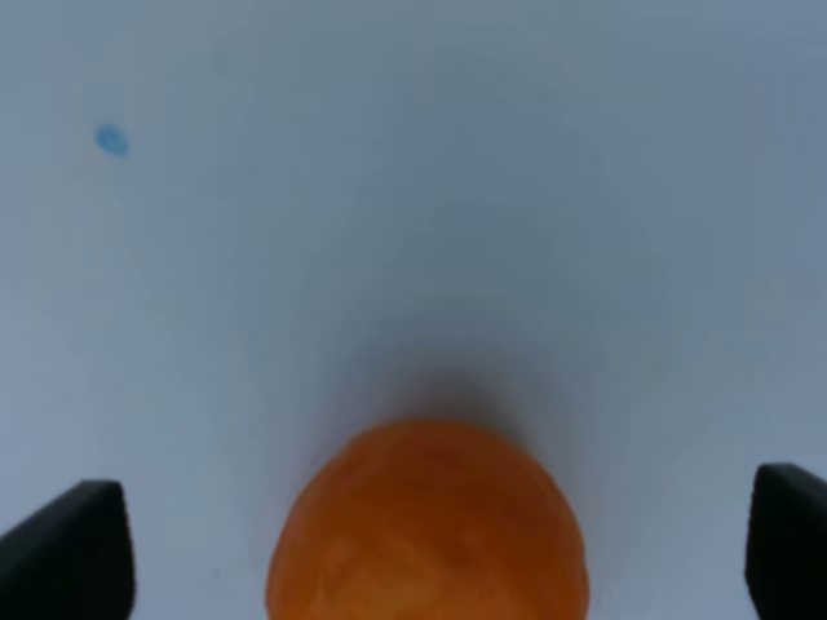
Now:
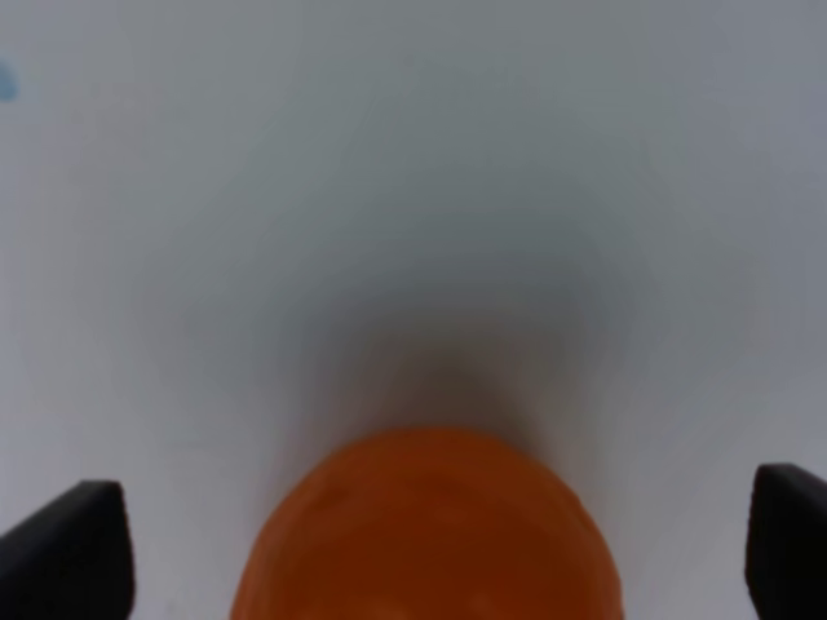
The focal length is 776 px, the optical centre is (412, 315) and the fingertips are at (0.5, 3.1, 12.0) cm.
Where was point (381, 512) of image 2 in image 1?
[392, 475]
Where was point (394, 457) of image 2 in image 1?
[404, 439]
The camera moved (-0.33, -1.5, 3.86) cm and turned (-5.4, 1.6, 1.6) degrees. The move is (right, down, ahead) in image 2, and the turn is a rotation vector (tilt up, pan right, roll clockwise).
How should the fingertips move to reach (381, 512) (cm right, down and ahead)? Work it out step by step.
In image 1: (392, 475)
Lens distortion: small
With the camera's turn undone = (392, 475) rotated by (5.4, -1.6, -1.6) degrees = (374, 401)
Shift in y = 401 - 512 = -111 px
Pixels from centre = 401 - 315 = 86 px
Depth = (focal length * move down - pixels from centre * move ahead) / shift = (776 * (-1.5) - 86 * 3.86) / (-111) = (-1164 - 331.96) / (-111) = -1495.96 / (-111) = 13.5 cm
Right of the camera = (x - centre x) * depth / focal length = (381 - 412) * 13.5 / 776 = -0.5 cm
Down from the camera = (y - centre y) * depth / focal length = (512 - 315) * 13.5 / 776 = 3.4 cm
Offset = (right, down, depth) - fingertips = (-0.5, 3.4, 13.5) - (0.5, 3.1, 12.0) = (-1.0, 0.3, 1.5) cm
Between the fingers? maybe
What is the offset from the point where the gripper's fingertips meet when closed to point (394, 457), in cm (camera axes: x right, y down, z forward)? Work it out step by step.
In image 1: (404, 439)
Lens distortion: small
With the camera's turn undone = (404, 439) rotated by (5.4, -1.6, -1.6) degrees = (385, 365)
Shift in y = 365 - 457 = -92 px
Pixels from centre = 365 - 315 = 50 px
Depth = (focal length * move down - pixels from centre * move ahead) / shift = (776 * (-1.5) - 50 * 3.86) / (-92) = (-1164 - 193) / (-92) = -1357 / (-92) = 14.8 cm
Right of the camera = (x - centre x) * depth / focal length = (394 - 412) * 14.8 / 776 = -0.3 cm
Down from the camera = (y - centre y) * depth / focal length = (457 - 315) * 14.8 / 776 = 2.7 cm
Offset = (right, down, depth) - fingertips = (-0.3, 2.7, 14.8) - (0.5, 3.1, 12.0) = (-0.8, -0.4, 2.8) cm
Between the fingers? no
